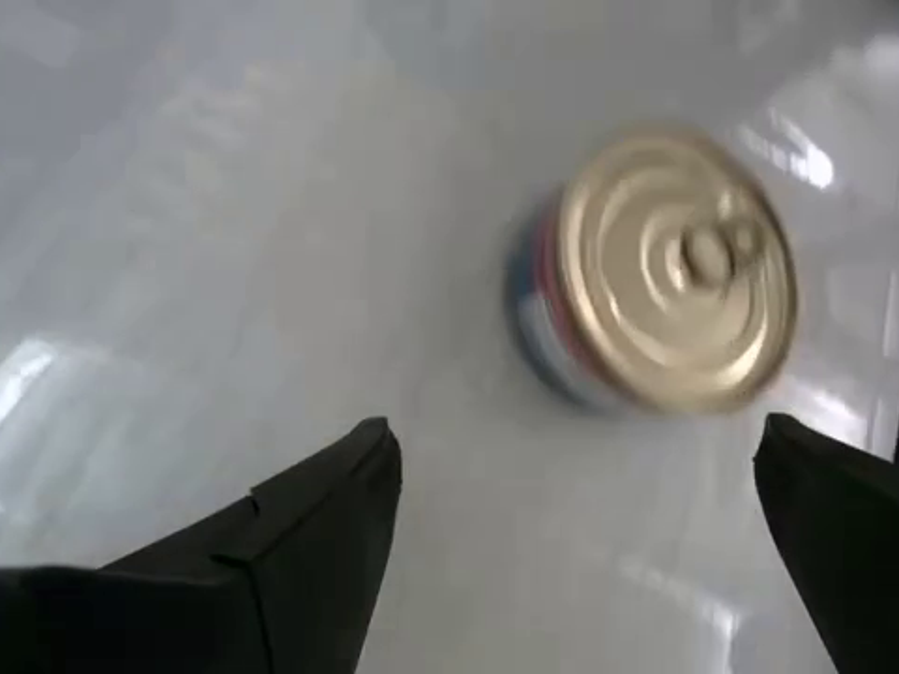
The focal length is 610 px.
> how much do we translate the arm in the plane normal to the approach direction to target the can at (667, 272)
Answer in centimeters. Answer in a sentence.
To face the can at (667, 272) head-on, the hand should translate 3.1 cm to the right and 1.6 cm up.
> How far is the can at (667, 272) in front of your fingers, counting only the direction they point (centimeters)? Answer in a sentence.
The can at (667, 272) lies ahead of the gripper tips, along the gripper axis, by 7.0 cm.
